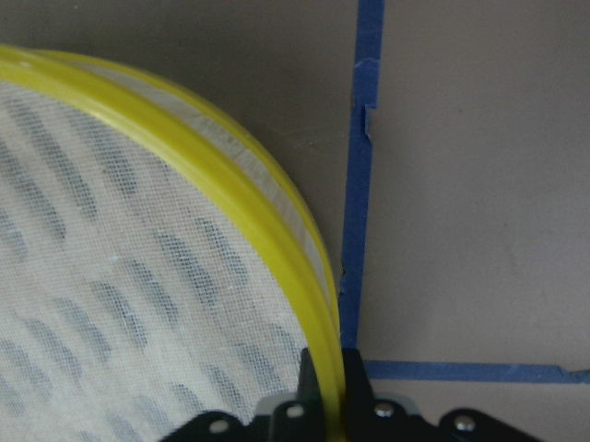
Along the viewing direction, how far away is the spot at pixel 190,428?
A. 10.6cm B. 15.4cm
A. 10.6cm
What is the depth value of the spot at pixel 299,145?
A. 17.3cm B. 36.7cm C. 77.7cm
A. 17.3cm
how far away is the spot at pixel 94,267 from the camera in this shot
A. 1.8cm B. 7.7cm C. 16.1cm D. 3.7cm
C. 16.1cm
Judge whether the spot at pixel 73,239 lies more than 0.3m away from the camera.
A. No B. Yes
A. No
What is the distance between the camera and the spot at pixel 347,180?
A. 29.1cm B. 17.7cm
B. 17.7cm
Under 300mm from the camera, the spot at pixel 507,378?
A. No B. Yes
B. Yes
